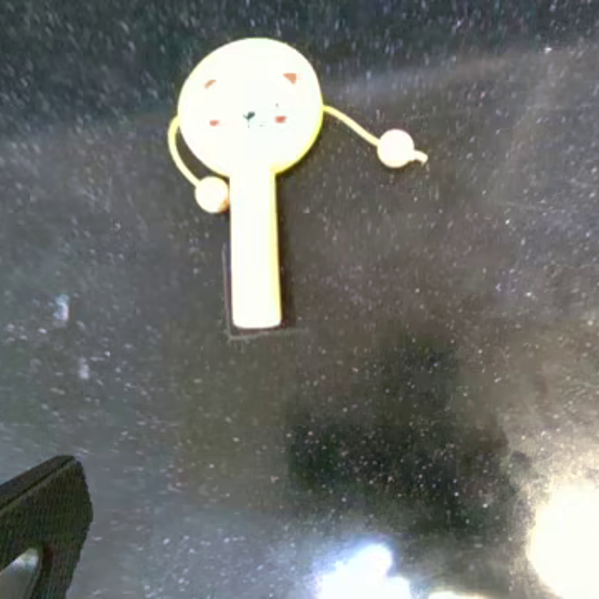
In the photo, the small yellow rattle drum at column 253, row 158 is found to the left of the gripper.
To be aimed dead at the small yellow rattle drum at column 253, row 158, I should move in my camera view up.
